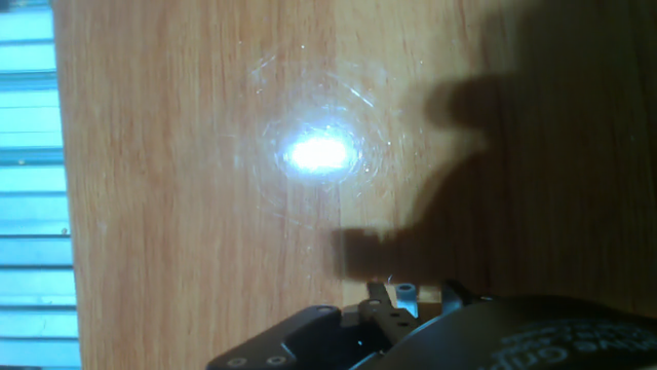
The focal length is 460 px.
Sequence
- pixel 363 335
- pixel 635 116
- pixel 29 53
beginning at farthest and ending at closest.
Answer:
pixel 29 53 → pixel 635 116 → pixel 363 335

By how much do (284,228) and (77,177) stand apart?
0.128 meters

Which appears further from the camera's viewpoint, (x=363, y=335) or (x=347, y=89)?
(x=347, y=89)

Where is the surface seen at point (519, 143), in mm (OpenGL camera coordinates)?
(102, 24, -257)

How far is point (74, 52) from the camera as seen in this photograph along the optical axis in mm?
271

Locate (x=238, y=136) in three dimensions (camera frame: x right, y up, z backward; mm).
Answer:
(-56, 29, -269)

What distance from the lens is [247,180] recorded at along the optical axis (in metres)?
0.271

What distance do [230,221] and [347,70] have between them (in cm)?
11.1

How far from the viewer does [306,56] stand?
26.1cm

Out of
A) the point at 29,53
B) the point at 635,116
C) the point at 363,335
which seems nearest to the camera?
the point at 363,335

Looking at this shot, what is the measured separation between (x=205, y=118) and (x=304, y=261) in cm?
10.1

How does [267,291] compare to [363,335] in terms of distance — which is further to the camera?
[267,291]

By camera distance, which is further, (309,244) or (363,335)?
(309,244)

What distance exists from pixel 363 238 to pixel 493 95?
108mm

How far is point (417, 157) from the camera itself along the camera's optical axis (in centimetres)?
26.2

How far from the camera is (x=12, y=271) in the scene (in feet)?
0.957

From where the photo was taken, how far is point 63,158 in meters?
0.280

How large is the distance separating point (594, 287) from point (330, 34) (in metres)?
0.205

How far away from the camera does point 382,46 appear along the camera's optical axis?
25.8 centimetres

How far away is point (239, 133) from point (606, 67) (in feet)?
0.670

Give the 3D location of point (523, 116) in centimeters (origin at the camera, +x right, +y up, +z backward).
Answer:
(10.3, 3.9, -25.6)

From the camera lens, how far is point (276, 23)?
26.1 cm

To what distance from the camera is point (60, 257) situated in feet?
0.945
